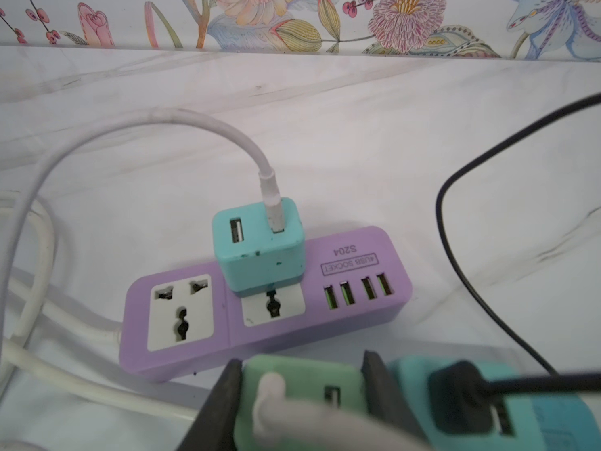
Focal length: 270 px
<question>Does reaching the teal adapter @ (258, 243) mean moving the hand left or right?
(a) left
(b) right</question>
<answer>(a)</answer>
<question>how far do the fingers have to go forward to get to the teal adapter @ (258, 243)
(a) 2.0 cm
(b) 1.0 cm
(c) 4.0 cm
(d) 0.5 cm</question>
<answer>(c)</answer>
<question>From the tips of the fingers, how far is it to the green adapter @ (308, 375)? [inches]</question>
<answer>0.5 in.</answer>
